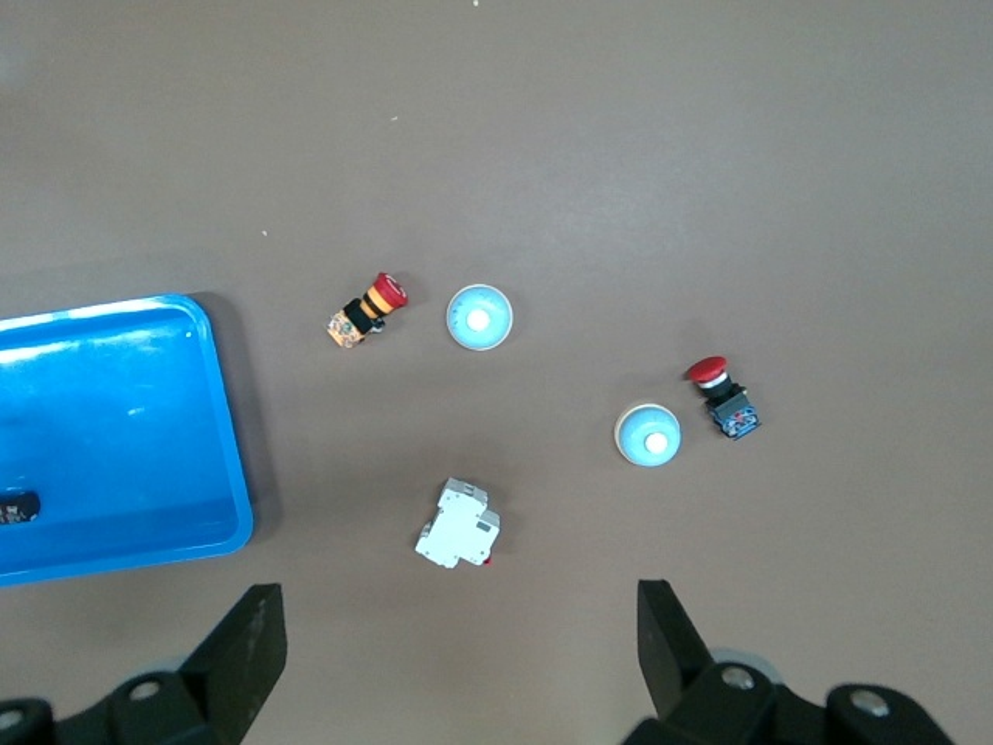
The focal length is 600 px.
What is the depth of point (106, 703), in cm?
10.1
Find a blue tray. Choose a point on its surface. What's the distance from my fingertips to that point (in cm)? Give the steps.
Where the fingertips would meet: at (460, 593), depth ~ 16.4 cm
Blue tray: at (115, 418), depth ~ 60.9 cm
Forward = object depth - fingertip depth = 60.9 - 16.4 = 44.5 cm
Right of the fingertips ~ -38.3 cm
Down from the fingertips ~ -1.5 cm
Straight-line distance = sqrt(forward**2 + right**2 + down**2) = sqrt(44.5**2 + (-38.3)**2 + (-1.5)**2) = 58.7 cm
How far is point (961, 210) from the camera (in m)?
0.572
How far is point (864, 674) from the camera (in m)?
0.648
